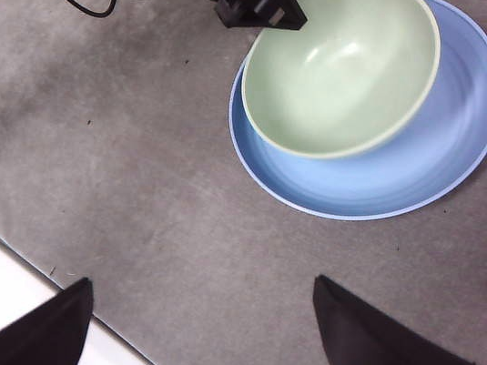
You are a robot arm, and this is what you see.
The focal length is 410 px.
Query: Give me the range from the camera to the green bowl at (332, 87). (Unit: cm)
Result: About 35.3 cm.
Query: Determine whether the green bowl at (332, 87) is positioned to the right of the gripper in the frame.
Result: Yes.
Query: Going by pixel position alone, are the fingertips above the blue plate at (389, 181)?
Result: No.
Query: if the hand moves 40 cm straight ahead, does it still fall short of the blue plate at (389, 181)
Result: No.
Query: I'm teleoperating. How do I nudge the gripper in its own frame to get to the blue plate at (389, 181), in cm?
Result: Right by 14.3 cm / down by 3.6 cm / forward by 19.5 cm.
